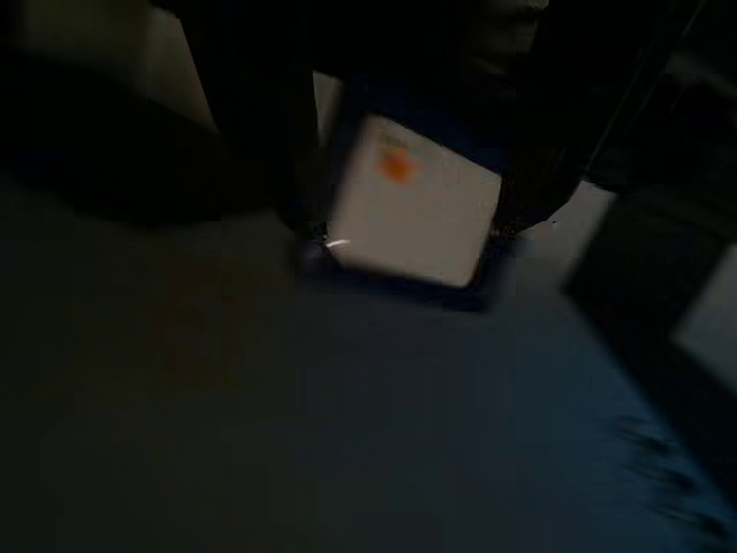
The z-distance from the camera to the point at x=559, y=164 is 8.1 centimeters.
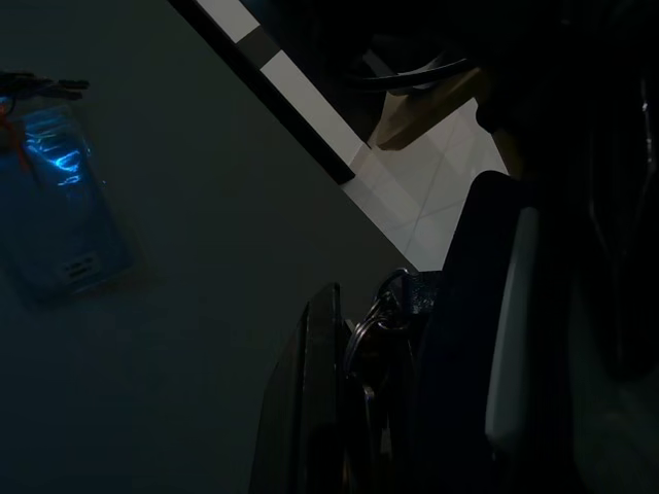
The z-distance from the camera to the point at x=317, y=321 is 8.9 centimeters.
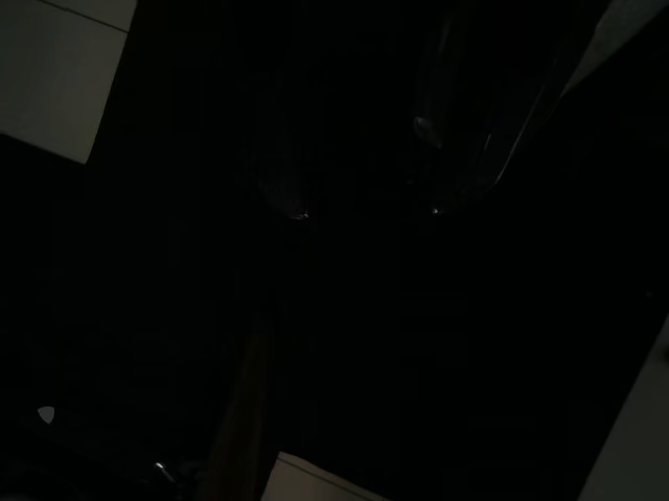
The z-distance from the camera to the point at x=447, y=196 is 8.3 centimeters.
